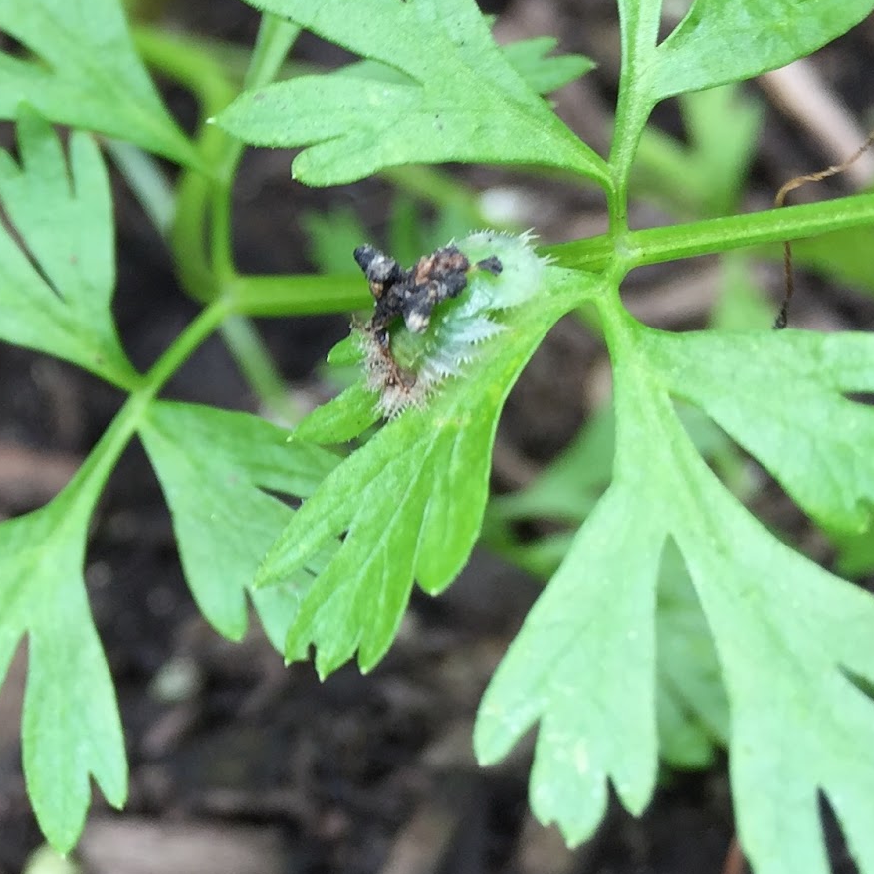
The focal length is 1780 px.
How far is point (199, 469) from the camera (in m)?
0.102
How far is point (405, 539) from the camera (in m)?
0.087
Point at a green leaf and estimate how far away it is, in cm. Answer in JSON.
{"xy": [352, 3], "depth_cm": 9.1}
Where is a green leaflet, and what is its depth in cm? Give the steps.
Location: (407, 496)
Edges: (297, 657), (565, 270)
Size in pixels = sqrt((565 - 297)**2 + (657 - 270)**2) = 471 px
True size ~ 2.3 cm
Distance = focal length * true size / size in pixels = 1780 * 2.3 / 471 = 8.7 cm
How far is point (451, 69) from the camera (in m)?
0.093
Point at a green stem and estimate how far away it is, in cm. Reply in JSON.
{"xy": [811, 217], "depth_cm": 9.2}
